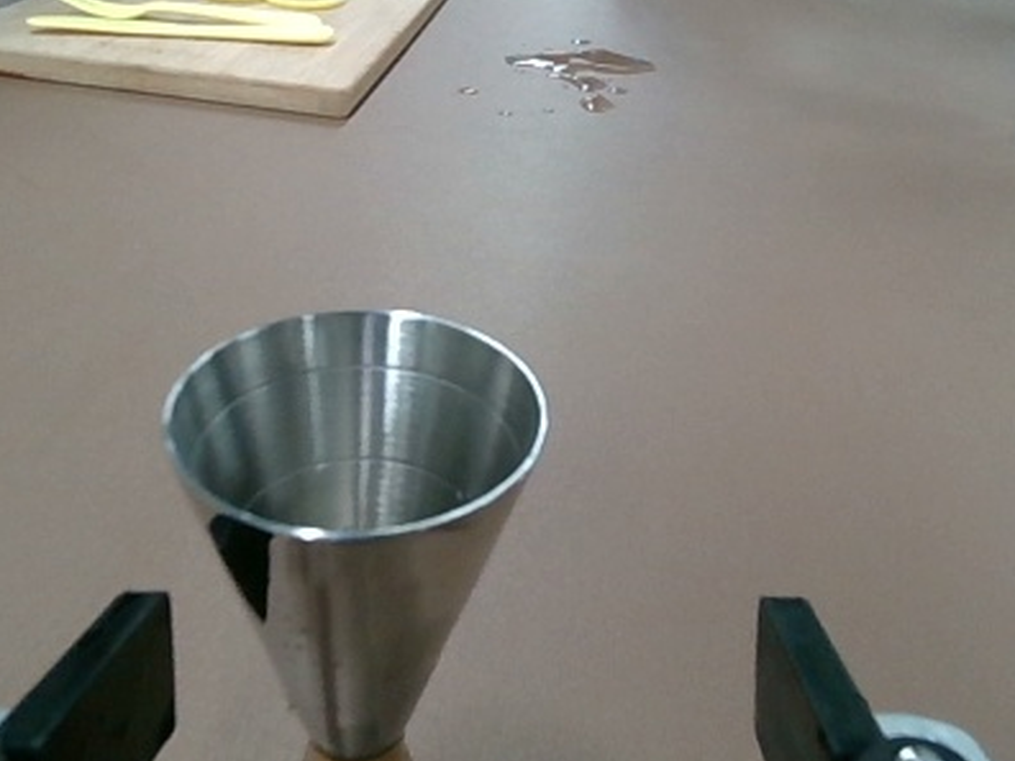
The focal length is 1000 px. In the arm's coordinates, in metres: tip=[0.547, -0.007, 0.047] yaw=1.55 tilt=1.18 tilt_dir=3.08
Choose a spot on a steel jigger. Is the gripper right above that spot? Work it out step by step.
Steel jigger: at (357, 511)
Where the gripper would land: (470, 614)
Offset right in the image ≈ -0.017 m
Offset up in the image ≈ -0.005 m (measured parallel to the ground, though from here the point appears above the landing spot)
Image right, in the arm's axes = (cos(yaw), sin(yaw)) = (cos(1.55), sin(1.55)) = (0.021, 1.000)
Image up, in the arm's axes = (-sin(yaw), cos(yaw)) = (-1.000, 0.021)
Move = offset right · image right + offset up · image up = -0.017 · (0.021, 1.000) + (-0.005) · (-1.000, 0.021) = (0.005, -0.017) m
Goal = tip + move = (0.547, -0.007) + (0.005, -0.017) = (0.552, -0.024) m
Length of the move = √(0.005² + (-0.017)²) = 0.018 m
Lined up (within 0.02 m)? 0.018 < 0.02, so yes
